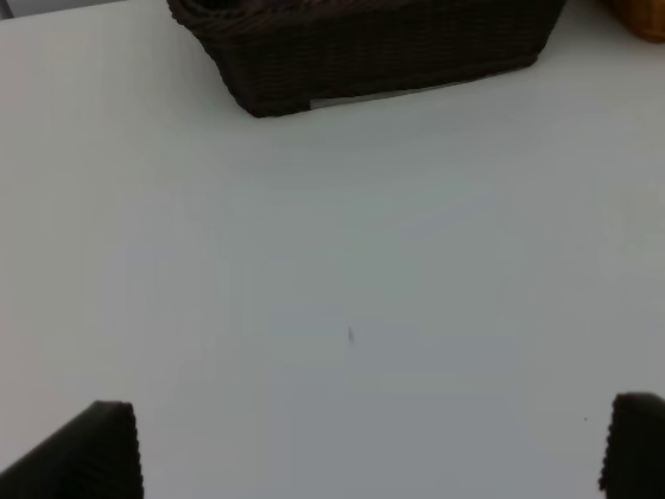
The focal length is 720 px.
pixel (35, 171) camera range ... 51.6 centimetres
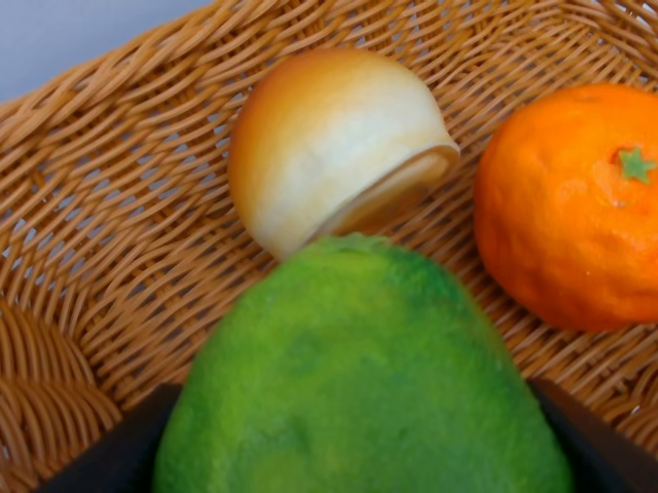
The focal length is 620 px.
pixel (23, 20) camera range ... 23.7 centimetres
